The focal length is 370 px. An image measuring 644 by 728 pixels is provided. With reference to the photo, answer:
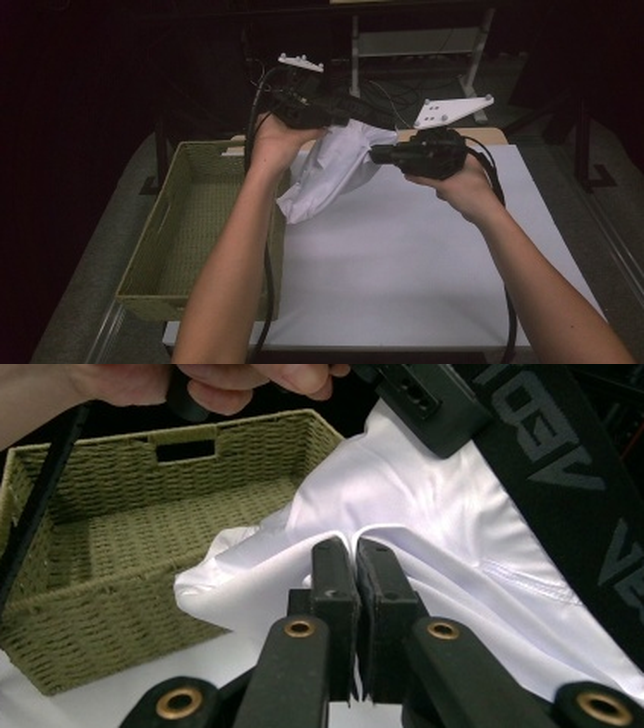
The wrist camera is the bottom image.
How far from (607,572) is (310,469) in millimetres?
502

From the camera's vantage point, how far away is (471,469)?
0.14m

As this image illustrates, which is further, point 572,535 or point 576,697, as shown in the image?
point 572,535

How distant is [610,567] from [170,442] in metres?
0.48

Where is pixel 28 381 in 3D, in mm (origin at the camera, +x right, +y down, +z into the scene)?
(-134, -75, 165)

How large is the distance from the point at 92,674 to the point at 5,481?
21.3 cm

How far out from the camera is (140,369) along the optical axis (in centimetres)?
17.2

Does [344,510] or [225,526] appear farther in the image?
[225,526]

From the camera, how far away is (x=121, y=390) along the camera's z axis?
0.17m

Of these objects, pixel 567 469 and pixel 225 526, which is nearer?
pixel 567 469

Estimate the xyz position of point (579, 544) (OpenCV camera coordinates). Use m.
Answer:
(0.091, 0.000, 0.133)

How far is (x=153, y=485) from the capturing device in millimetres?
512

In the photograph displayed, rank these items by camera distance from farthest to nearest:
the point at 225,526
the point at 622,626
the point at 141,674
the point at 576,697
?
the point at 225,526 → the point at 141,674 → the point at 622,626 → the point at 576,697

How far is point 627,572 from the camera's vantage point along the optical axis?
132 millimetres

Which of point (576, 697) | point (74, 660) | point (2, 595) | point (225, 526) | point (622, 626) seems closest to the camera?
point (576, 697)

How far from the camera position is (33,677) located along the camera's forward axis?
305 millimetres

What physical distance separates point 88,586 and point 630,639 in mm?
312

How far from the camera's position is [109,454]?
0.46m

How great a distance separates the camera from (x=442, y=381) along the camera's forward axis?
0.425 ft

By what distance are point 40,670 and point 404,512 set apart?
0.33 m

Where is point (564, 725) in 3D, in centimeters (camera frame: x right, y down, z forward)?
(3.5, 2.6, 5.5)

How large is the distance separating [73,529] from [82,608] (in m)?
0.25

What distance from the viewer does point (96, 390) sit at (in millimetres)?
172
